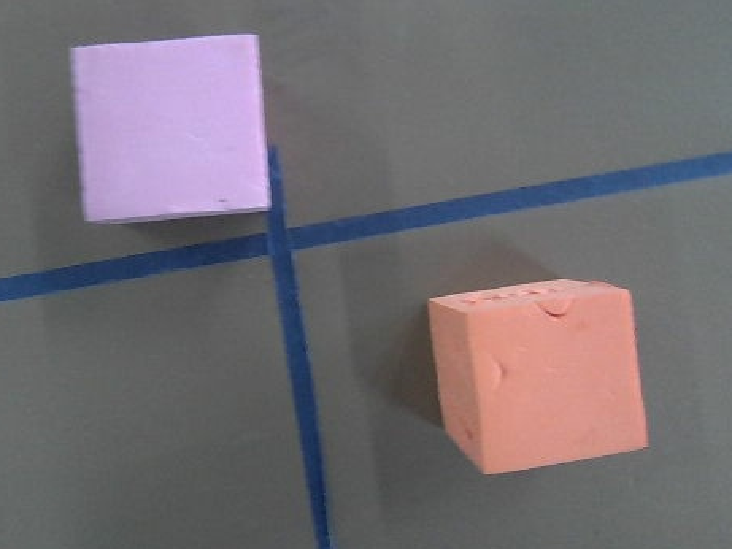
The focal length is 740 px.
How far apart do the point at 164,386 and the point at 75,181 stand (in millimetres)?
93

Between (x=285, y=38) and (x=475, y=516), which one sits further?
(x=475, y=516)

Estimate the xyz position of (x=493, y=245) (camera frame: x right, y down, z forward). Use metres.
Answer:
(0.055, -0.013, 0.328)

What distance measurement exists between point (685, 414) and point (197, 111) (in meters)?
0.25

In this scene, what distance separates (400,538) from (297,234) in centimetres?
14.1

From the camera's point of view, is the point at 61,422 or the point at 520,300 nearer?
the point at 520,300

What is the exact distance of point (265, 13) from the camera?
0.31m

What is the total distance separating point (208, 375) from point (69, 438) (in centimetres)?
6.3

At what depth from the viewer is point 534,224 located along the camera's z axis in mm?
330

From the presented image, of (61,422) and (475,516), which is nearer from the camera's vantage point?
(61,422)

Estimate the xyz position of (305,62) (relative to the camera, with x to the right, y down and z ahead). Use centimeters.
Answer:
(-2.6, -9.0, 31.0)

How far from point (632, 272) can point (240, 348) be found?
0.581 ft

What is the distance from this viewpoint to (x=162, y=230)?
30.4 centimetres

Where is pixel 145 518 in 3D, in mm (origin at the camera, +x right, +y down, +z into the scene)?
(-94, 103, 310)

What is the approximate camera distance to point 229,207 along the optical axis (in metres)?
0.25

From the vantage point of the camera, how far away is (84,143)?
0.24 m

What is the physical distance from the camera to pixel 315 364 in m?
0.32

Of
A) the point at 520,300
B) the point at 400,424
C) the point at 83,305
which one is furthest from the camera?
the point at 400,424

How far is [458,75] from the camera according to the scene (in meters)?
0.32

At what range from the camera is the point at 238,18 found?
30.4cm

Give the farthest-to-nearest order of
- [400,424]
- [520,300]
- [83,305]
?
1. [400,424]
2. [83,305]
3. [520,300]

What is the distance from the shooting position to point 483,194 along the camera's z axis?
32.6 centimetres

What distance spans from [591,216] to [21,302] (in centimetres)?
24.7
